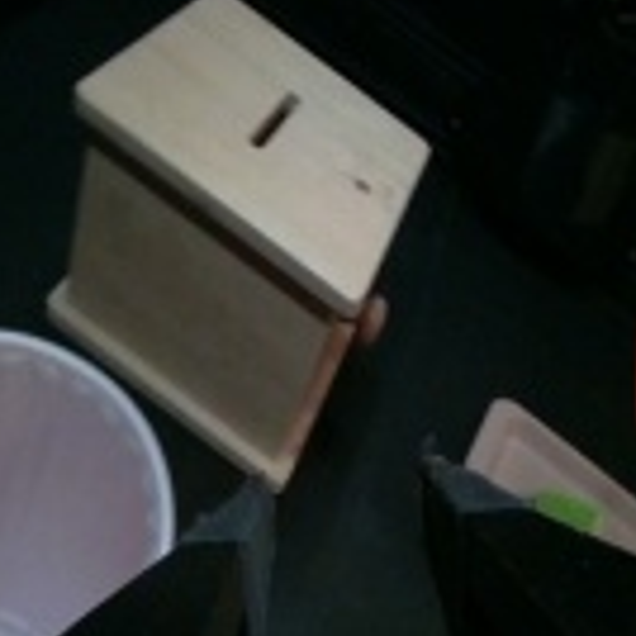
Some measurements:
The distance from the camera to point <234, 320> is 414 mm.
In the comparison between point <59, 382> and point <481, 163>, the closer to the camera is point <59, 382>.
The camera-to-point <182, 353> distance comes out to 438 mm.
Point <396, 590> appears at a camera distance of 419 mm.
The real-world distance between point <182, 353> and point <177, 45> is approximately 146 mm.
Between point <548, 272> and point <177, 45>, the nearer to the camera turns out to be point <177, 45>.
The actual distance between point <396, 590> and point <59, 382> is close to 222 mm.
